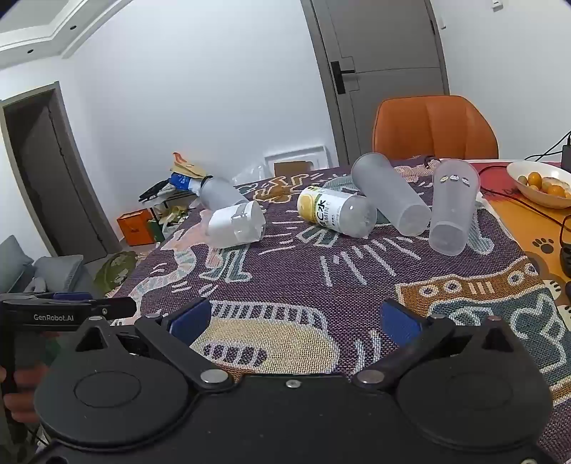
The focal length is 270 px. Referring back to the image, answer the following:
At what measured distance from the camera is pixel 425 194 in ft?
1.509

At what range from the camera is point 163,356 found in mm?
64

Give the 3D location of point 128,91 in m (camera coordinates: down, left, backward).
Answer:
(-1.256, 1.417, -1.720)

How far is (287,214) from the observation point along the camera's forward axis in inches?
20.35

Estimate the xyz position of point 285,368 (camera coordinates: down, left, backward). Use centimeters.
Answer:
(12.8, 0.7, -23.7)

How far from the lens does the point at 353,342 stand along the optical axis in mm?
244

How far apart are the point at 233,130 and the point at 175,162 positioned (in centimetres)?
55.3

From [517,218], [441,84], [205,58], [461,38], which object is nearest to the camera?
[517,218]

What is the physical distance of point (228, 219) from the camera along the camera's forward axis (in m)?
0.422

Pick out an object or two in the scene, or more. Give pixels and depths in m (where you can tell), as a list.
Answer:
- yellow-labelled bottle [335, 211]: 0.378 m
- white-labelled clear bottle [237, 225]
- orange chair [434, 127]: 0.795 m

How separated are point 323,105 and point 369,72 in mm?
392

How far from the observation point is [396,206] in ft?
1.175

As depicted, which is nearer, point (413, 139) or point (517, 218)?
point (517, 218)

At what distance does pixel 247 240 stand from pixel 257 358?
8.70 inches

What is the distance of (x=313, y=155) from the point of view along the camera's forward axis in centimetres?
183.0

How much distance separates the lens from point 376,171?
0.429m

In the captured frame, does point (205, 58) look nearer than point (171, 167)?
Yes

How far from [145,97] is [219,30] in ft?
2.759
